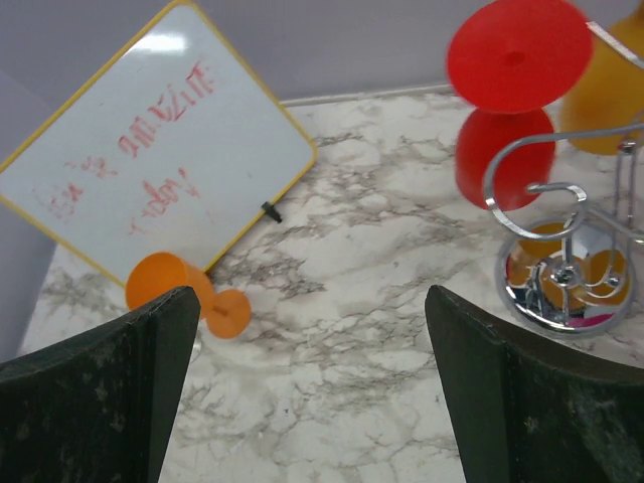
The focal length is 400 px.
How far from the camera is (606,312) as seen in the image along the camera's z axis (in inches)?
17.42

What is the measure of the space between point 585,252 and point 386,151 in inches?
11.88

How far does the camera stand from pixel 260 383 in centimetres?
54.2

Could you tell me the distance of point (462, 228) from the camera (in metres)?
0.536

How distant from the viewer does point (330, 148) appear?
2.114ft

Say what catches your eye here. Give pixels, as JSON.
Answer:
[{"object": "red wine glass", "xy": [513, 61]}]

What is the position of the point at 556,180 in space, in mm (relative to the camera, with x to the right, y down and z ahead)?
(309, -85, 521)

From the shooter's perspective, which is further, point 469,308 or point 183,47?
point 183,47

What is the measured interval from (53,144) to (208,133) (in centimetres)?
19.1

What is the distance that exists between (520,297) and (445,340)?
39.2 centimetres

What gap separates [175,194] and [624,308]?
58.3 centimetres

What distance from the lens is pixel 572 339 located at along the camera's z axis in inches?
17.77

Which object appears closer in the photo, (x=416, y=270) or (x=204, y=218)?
(x=416, y=270)

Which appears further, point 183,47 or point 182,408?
point 182,408

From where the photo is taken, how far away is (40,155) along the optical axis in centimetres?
49.0

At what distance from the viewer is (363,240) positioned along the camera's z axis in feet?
1.874

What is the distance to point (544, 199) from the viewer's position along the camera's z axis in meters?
0.519

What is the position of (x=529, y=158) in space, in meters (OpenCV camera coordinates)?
(0.157, -0.066, 0.299)
